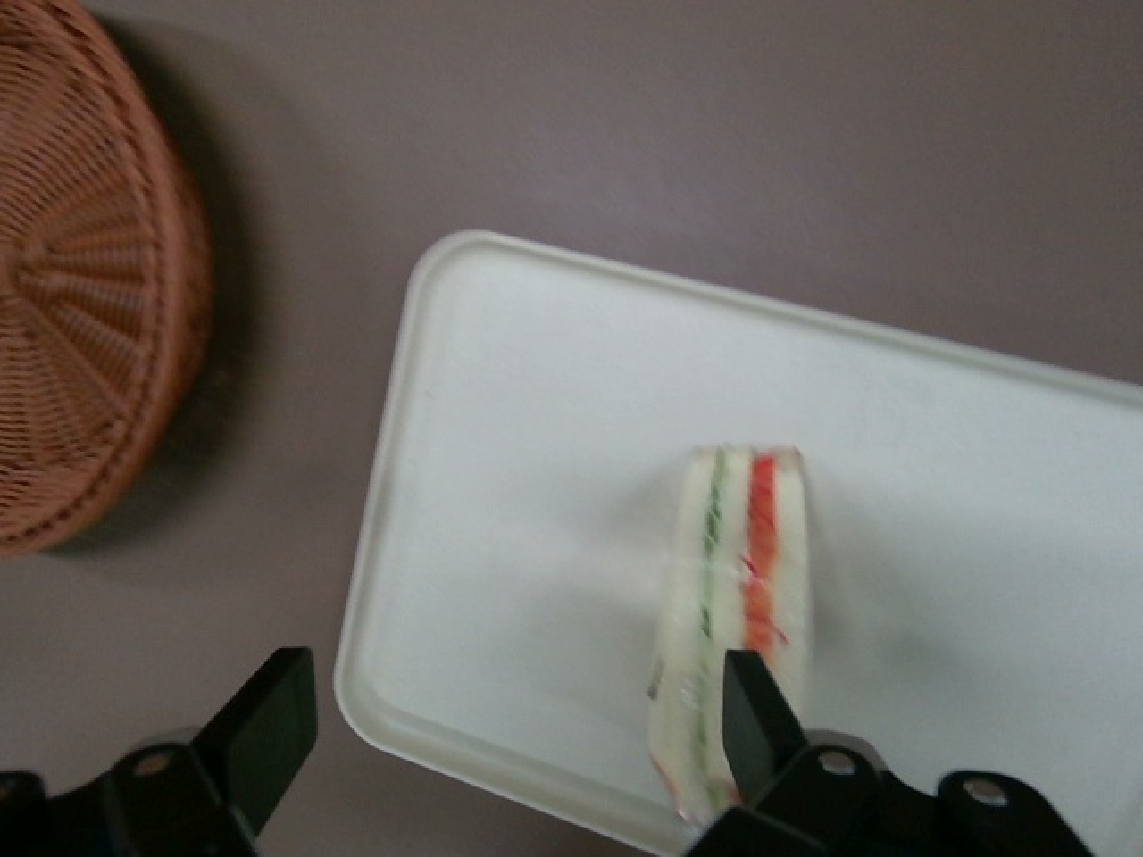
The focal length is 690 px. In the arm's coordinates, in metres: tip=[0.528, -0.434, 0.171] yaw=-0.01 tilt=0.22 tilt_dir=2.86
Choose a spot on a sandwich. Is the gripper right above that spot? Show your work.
Sandwich: at (736, 609)
Going straight down, the gripper lands at: (624, 512)
Offset right in the picture ≈ 0.050 m
Offset up in the picture ≈ -0.034 m
Picture right, in the arm's axes = (cos(yaw), sin(yaw)) = (cos(-0.01), sin(-0.01)) = (1.000, -0.010)
Picture up, in the arm's axes = (-sin(yaw), cos(yaw)) = (0.010, 1.000)
Move = offset right × picture right + offset up × picture up = 0.050 × (1.000, -0.010) + (-0.034) × (0.010, 1.000) = (0.050, -0.035) m
Target = tip + move = (0.528, -0.434) + (0.050, -0.035) = (0.578, -0.469) m
Distance to move = √(0.050² + (-0.035)²) = 0.061 m
Lined up (within 0.02 m)? 0.061 ≥ 0.02, so no
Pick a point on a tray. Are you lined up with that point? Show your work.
Tray: at (536, 429)
Going straight down, the gripper lands at: (624, 512)
Offset right in the picture ≈ -0.041 m
Offset up in the picture ≈ 0.039 m
Picture right, in the arm's axes = (cos(yaw), sin(yaw)) = (cos(-0.01), sin(-0.01)) = (1.000, -0.010)
Picture up, in the arm's axes = (-sin(yaw), cos(yaw)) = (0.010, 1.000)
Move = offset right × picture right + offset up × picture up = -0.041 × (1.000, -0.010) + 0.039 × (0.010, 1.000) = (-0.041, 0.039) m
Target = tip + move = (0.528, -0.434) + (-0.041, 0.039) = (0.487, -0.395) m
Distance to move = √((-0.041)² + 0.039²) = 0.057 m
Lined up (within 0.02 m)? 0.057 ≥ 0.02, so no
